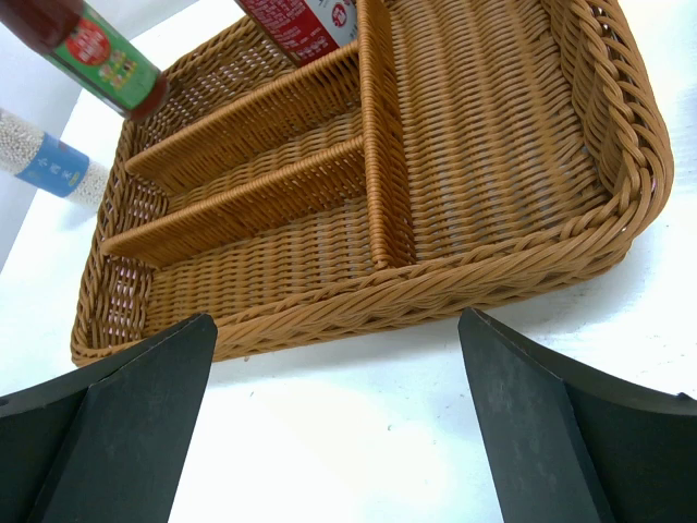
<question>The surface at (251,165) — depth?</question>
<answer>0.382 metres</answer>
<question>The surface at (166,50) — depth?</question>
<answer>0.599 metres</answer>
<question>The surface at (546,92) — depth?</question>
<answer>0.255 metres</answer>
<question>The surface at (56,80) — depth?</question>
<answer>0.758 metres</answer>
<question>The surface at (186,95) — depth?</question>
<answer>0.434 metres</answer>
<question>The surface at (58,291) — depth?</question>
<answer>0.506 metres</answer>
